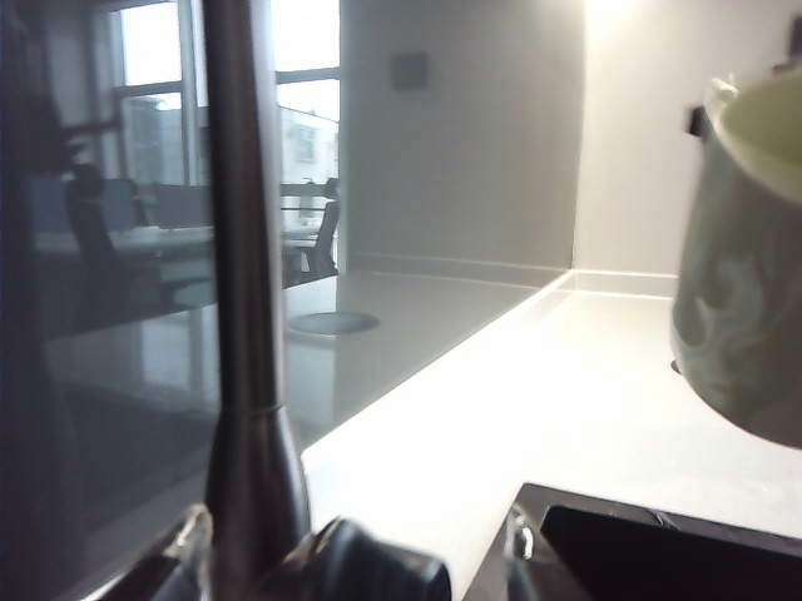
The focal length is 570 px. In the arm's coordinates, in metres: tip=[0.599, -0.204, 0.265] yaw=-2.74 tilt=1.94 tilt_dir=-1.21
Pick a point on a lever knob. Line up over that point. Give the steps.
Lever knob: pixel (375, 574)
Going straight down, the gripper lands: below the image
Gap right in the image: about -0.003 m
Gap up in the image: about 0.047 m
Image right, in the arm's axes = (cos(yaw), sin(yaw)) = (cos(-2.74), sin(-2.74)) = (-0.920, -0.391)
Image up, in the arm's axes = (-sin(yaw), cos(yaw)) = (0.391, -0.920)
Move = gap right * image right + gap up * image up = -0.003 * (-0.920, -0.391) + 0.047 * (0.391, -0.920) = (0.021, -0.042) m
New position = tip + move = (0.599, -0.204) + (0.021, -0.042) = (0.620, -0.246) m
Distance to move = sqrt(0.021^2 + (-0.042)^2) = 0.047 m
Lined up to begin with (within 0.02 m)? 0.047 >= 0.02, so no
